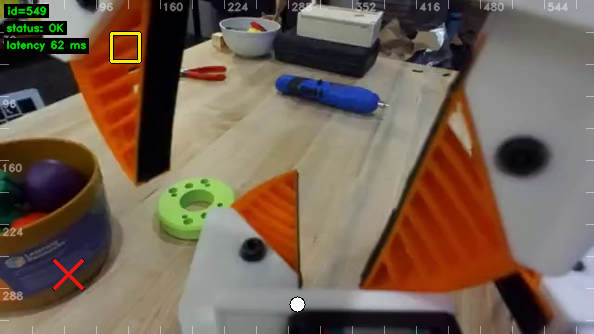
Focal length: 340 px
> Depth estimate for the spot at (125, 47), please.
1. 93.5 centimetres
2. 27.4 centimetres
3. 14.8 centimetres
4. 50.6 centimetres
3. 14.8 centimetres
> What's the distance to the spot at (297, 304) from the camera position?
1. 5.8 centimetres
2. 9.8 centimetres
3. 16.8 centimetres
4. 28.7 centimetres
2. 9.8 centimetres
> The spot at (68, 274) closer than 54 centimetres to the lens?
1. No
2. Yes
2. Yes
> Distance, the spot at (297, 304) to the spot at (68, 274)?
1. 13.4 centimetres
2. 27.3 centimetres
2. 27.3 centimetres
